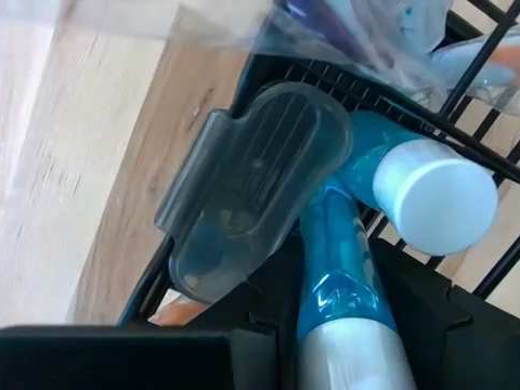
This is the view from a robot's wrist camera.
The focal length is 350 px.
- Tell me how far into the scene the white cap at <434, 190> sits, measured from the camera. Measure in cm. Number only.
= 7.3
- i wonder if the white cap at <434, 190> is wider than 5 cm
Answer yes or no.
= no
